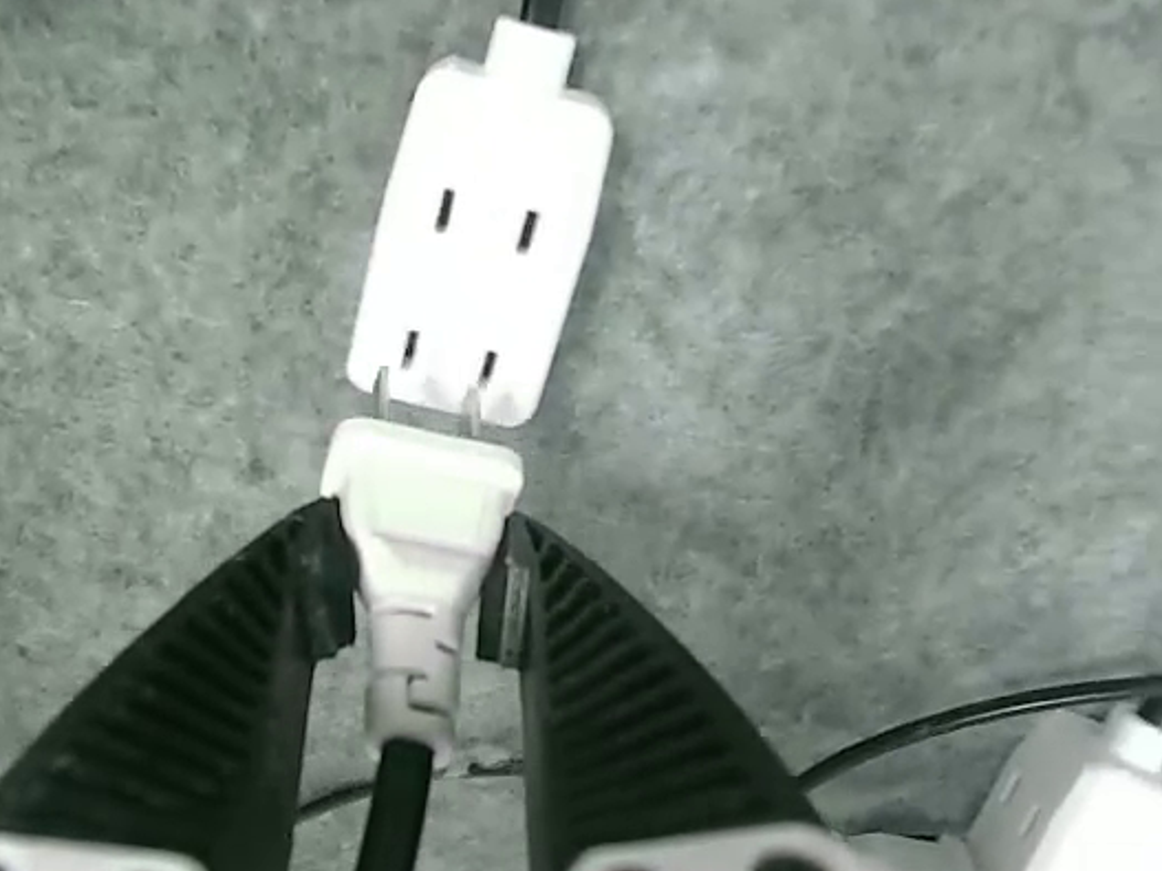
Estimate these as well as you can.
**Question:** Need to know how long the white outlet block at <488, 261> is before moving on. Give it in centimeters. A rough figure will do. Leave out the unit.
**Answer:** 5

**Question:** Tell me the distance from the camera to the white two-prong plug at <415, 492>. Give it in centimeters. A rough figure will do. Leave out the unit.
**Answer:** 13

**Question:** What's the white outlet block at <488, 261>'s width (centimeters)? A rough figure will do. Leave out the unit.
**Answer:** 3

**Question:** Distance of the white outlet block at <488, 261> from the lens (centimeters)? A rough figure will do. Leave out the unit.
**Answer:** 14

